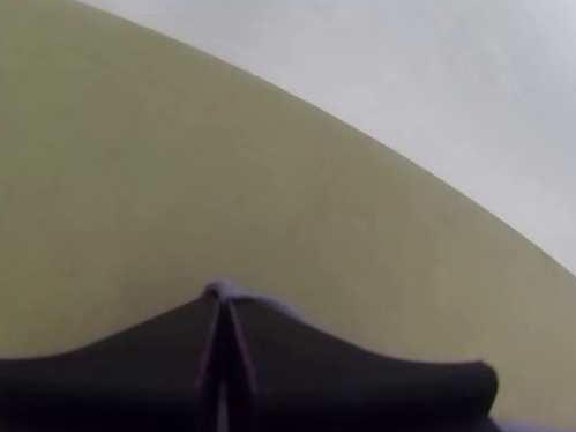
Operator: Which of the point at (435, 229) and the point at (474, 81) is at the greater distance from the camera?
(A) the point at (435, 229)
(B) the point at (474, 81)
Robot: (B)
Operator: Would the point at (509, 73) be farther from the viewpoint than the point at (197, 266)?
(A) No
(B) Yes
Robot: (B)
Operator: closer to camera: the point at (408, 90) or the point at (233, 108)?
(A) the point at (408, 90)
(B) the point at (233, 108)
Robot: (B)
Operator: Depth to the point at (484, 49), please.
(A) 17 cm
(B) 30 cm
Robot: (B)
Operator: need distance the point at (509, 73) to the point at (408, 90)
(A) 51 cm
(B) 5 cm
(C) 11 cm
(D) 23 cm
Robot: (C)
